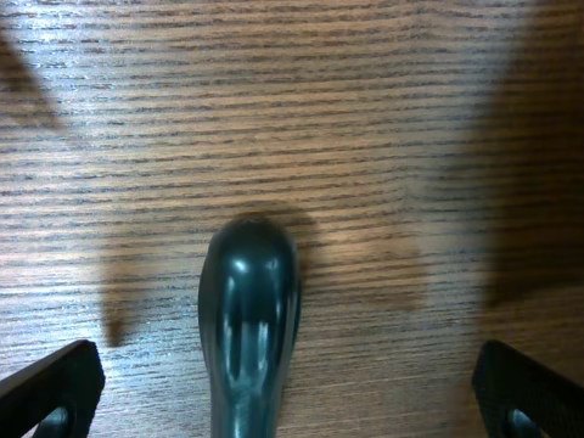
Input: Find the distance between the point at (560, 161) and the camera. Answer in centimeters. Answer in a sentence.
Output: From the viewpoint of this photo, the point at (560, 161) is 9.7 centimeters away.
Input: Camera-to-point at (487, 299) range? Answer in centimeters. Answer in a sentence.
Output: The z-distance from the camera to the point at (487, 299) is 11.0 centimeters.
Input: does the point at (494, 163) exceed 4 centimeters in distance from the camera
Output: yes
